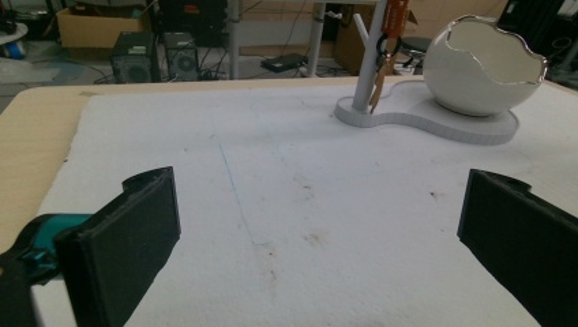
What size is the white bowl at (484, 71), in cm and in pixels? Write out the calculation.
Physical span ~ 12.7 cm
Edges: (438, 34), (518, 104)
Apparent span = sqrt((518 - 438)**2 + (104 - 34)**2) = 106 px
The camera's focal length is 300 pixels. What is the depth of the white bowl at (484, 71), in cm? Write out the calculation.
Distance = focal length * physical span / apparent span = 300 * 12.7 / 106 = 35.9 cm
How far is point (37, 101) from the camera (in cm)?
36.4
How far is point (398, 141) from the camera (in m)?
0.336
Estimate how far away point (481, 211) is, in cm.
7.6
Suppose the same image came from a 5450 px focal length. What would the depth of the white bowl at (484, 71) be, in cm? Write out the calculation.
Distance = focal length * physical span / apparent span = 5450 * 12.7 / 106 = 653.0 cm
